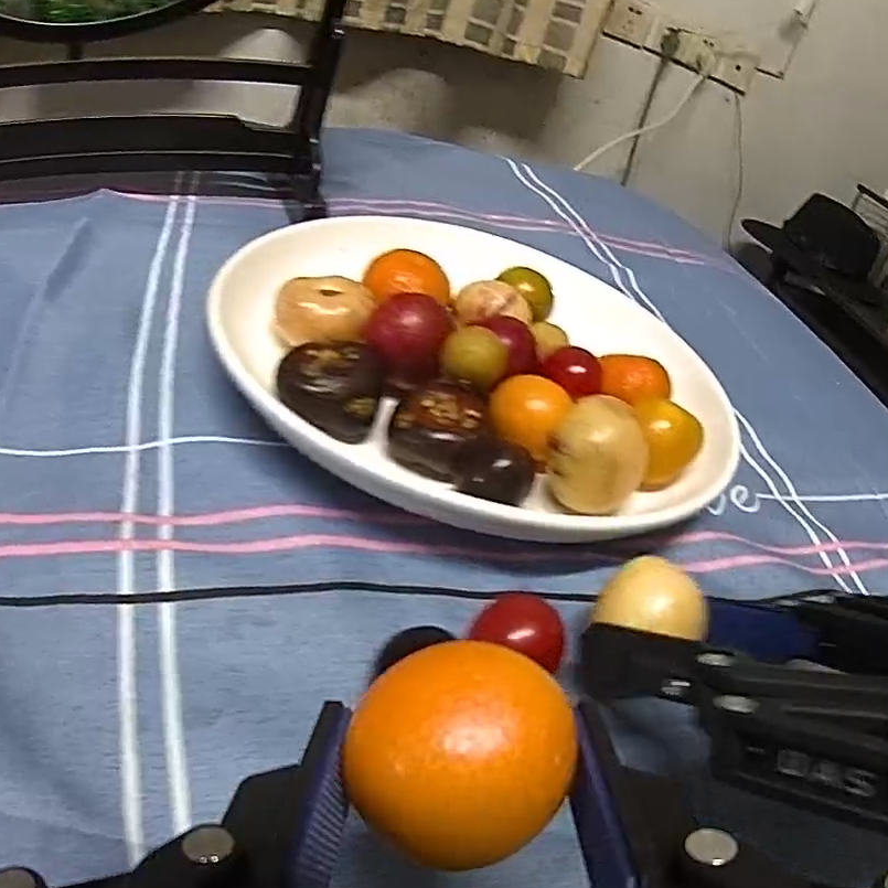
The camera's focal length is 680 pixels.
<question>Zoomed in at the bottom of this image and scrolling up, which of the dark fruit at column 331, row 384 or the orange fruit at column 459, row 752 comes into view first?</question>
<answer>the orange fruit</answer>
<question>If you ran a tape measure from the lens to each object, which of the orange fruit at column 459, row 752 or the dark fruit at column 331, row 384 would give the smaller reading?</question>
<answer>the orange fruit</answer>
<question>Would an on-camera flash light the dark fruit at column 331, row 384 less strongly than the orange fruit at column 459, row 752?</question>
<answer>yes</answer>
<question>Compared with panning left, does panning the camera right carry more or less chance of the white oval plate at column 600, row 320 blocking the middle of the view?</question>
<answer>more</answer>
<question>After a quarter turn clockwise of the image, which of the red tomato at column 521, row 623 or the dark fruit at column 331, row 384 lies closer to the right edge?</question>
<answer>the dark fruit</answer>
